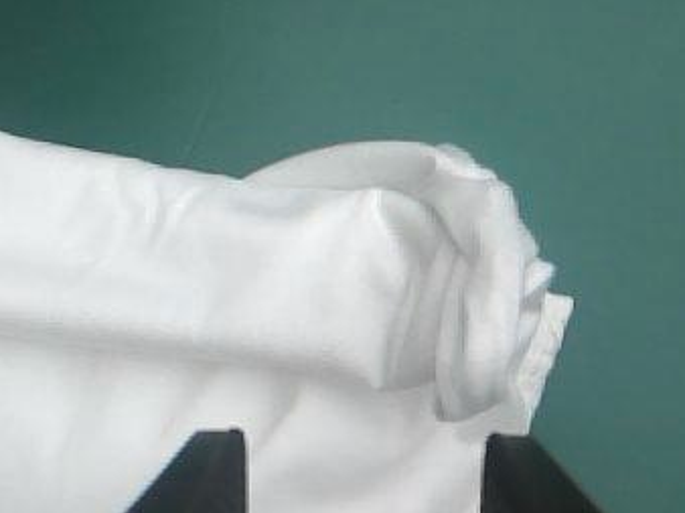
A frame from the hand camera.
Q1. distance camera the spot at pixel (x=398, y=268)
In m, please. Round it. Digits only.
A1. 0.24

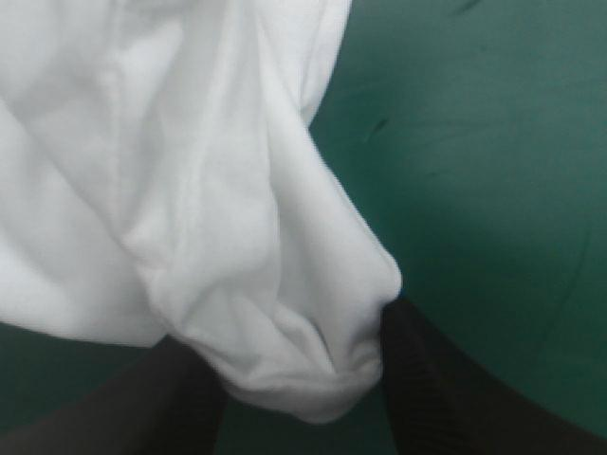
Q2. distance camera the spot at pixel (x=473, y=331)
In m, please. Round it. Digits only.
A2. 0.12

